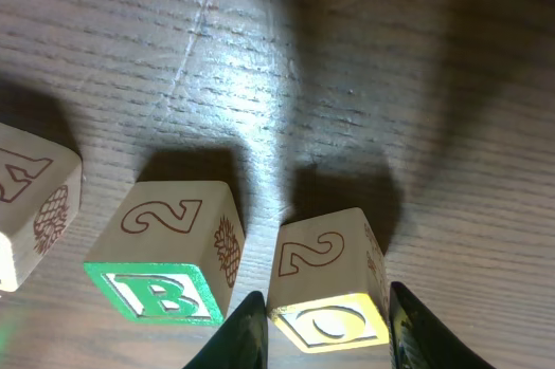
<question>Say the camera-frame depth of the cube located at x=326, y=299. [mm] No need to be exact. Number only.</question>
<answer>84</answer>
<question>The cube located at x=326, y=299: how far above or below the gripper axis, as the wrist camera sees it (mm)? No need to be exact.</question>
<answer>up 12</answer>
